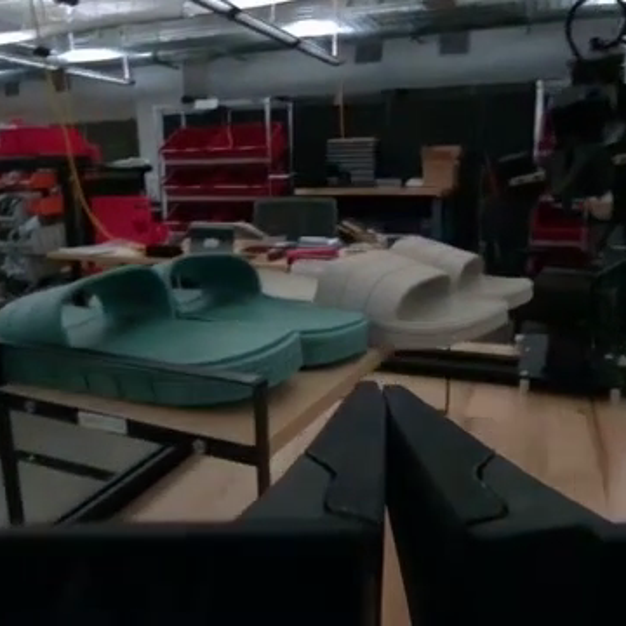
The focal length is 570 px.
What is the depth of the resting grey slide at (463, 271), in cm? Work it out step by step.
Physical size ≈ 13.2 cm
Edges: (399, 241), (527, 301)
Apparent size = √((527 − 399)² + (301 − 241)²) = 141 px
Distance = focal length × physical size / apparent size = 570 × 13.2 / 141 = 53.4 cm
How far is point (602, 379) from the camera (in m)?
0.698
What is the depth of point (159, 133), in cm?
541.3
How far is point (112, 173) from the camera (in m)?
3.247
